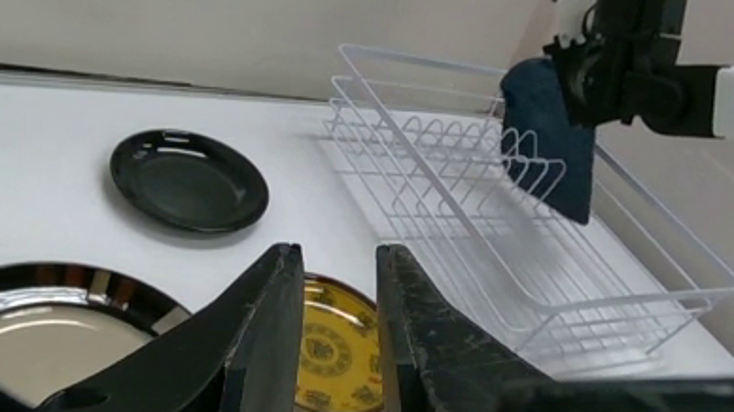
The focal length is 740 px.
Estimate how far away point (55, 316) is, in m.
0.51
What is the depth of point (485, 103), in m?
1.18
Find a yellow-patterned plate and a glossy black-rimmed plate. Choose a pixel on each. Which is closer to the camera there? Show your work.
Yellow-patterned plate: at (341, 348), depth ≈ 61.0 cm
Glossy black-rimmed plate: at (190, 182), depth ≈ 70.5 cm
Compare the depths: 61.0 < 70.5
Closer to the camera: yellow-patterned plate
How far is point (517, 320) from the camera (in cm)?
74.6
